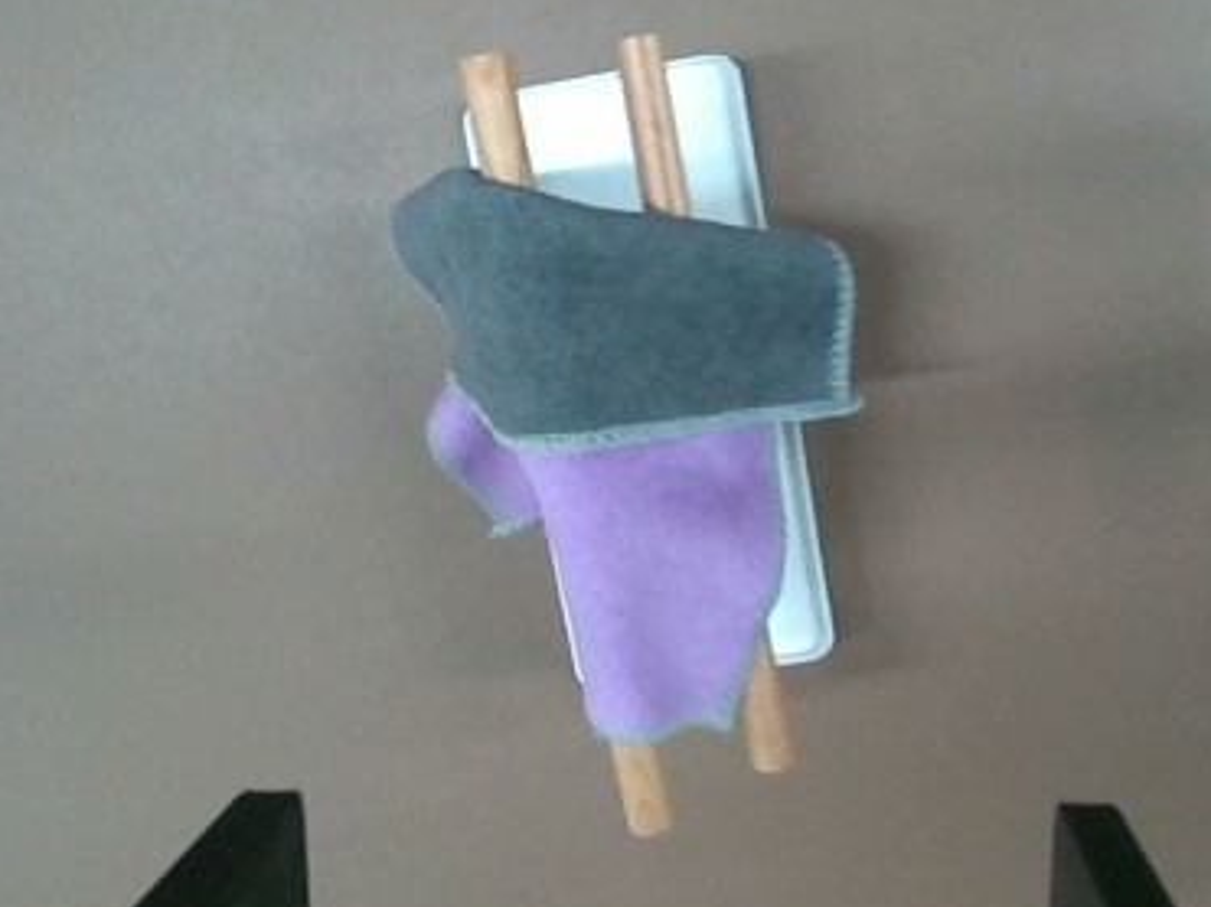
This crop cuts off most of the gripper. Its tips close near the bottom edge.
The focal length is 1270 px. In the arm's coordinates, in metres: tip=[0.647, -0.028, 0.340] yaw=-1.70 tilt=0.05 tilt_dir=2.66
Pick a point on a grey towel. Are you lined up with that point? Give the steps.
Grey towel: pixel (605, 331)
Going straight down, the gripper lands at: (745, 491)
Offset right in the image: about -0.038 m
Offset up in the image: about 0.054 m
Image right, in the arm's axes = (cos(yaw), sin(yaw)) = (cos(-1.70), sin(-1.70)) = (-0.129, -0.992)
Image up, in the arm's axes = (-sin(yaw), cos(yaw)) = (0.992, -0.129)
Move = offset right * image right + offset up * image up = -0.038 * (-0.129, -0.992) + 0.054 * (0.992, -0.129) = (0.058, 0.031) m
New position = tip + move = (0.647, -0.028) + (0.058, 0.031) = (0.705, 0.003) m
Distance to move = sqrt(0.058^2 + 0.031^2) = 0.066 m
Lined up (within 0.02 m)? 0.066 >= 0.02, so no
